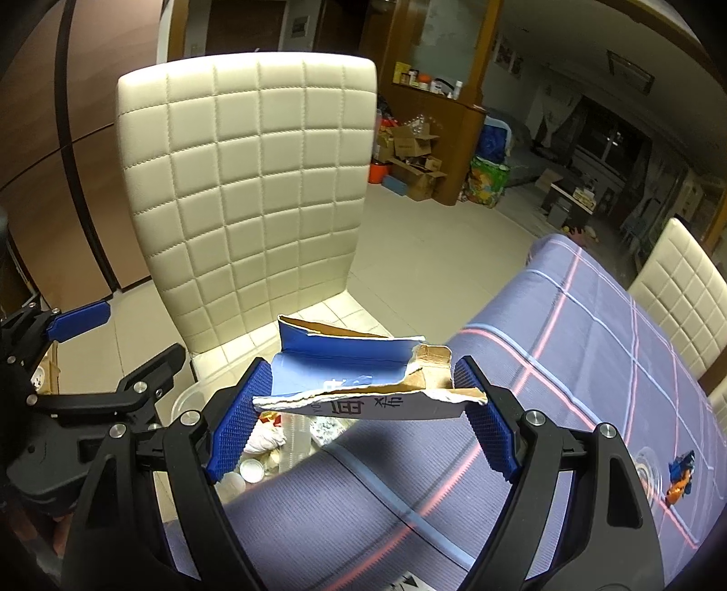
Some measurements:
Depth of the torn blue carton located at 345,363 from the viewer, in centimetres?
12.4cm.
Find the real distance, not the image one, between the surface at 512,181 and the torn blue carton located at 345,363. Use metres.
3.544m.
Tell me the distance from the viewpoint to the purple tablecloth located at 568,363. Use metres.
0.221m.
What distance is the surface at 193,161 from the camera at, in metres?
0.275m.
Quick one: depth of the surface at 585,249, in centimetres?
233.4cm.
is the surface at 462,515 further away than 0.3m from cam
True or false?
False.
